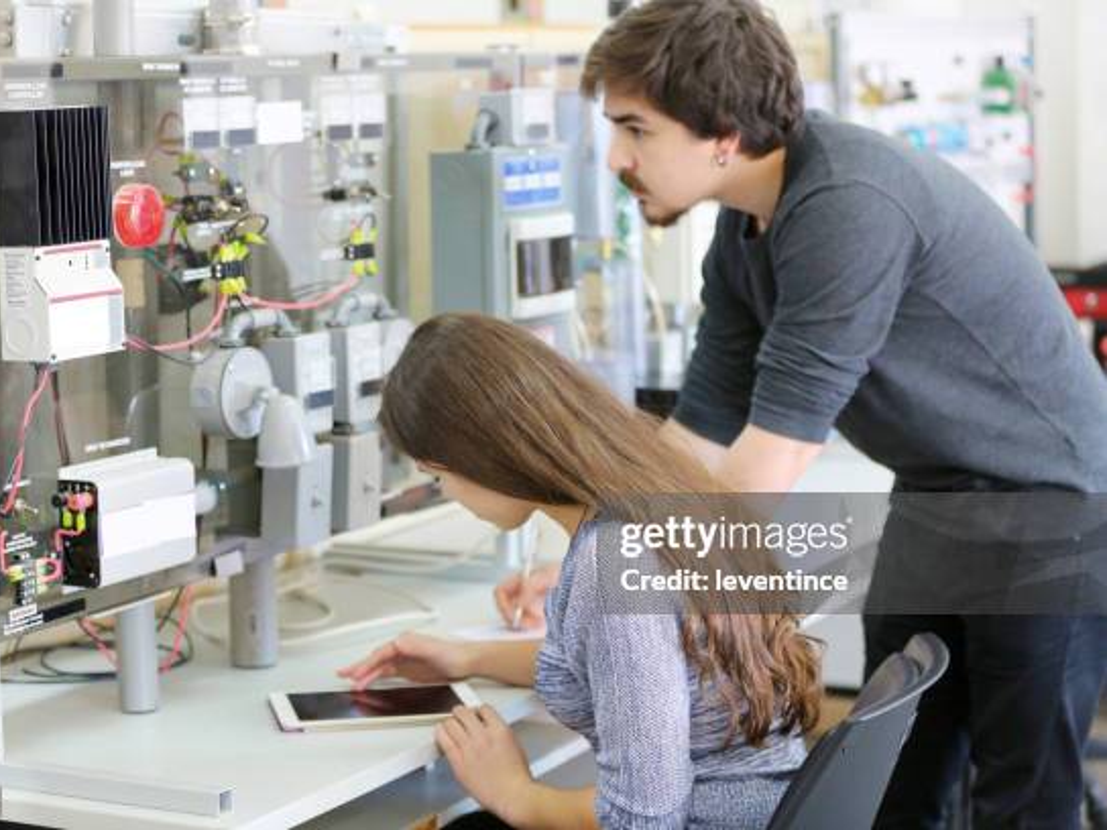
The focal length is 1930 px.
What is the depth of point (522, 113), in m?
2.816
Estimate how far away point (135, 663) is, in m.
2.244
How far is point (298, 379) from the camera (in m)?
2.410
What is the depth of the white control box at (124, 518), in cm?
208.6
